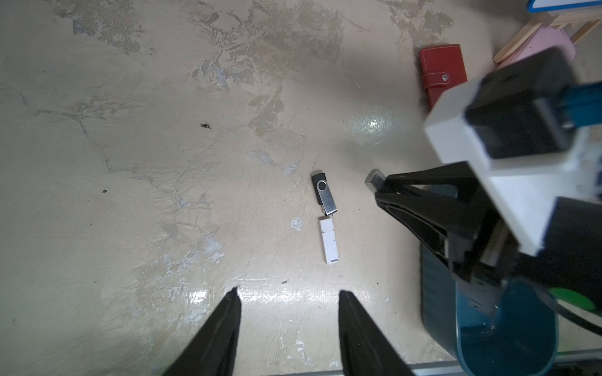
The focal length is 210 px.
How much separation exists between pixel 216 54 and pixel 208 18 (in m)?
0.05

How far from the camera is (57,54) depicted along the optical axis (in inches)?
9.57

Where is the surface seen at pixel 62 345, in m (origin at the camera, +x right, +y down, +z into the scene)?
(-0.242, 0.158, 0.219)

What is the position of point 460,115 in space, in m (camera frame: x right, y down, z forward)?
(0.075, -0.029, 0.096)

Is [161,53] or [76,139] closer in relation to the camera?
[76,139]

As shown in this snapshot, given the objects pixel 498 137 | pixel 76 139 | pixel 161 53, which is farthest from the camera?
pixel 161 53

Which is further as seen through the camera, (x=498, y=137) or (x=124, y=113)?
(x=124, y=113)

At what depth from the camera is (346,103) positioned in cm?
31.3

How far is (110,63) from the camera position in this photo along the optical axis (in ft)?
0.83

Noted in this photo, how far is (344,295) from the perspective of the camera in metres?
0.09

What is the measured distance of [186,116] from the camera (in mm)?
266

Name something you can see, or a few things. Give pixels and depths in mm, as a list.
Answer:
- floor (163, 163): 255 mm

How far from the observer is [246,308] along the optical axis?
0.26 metres

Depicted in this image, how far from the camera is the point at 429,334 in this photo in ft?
0.96

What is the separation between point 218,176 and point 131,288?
5.89 inches

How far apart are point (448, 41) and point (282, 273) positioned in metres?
0.45

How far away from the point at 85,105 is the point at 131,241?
158mm

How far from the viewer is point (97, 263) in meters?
0.23
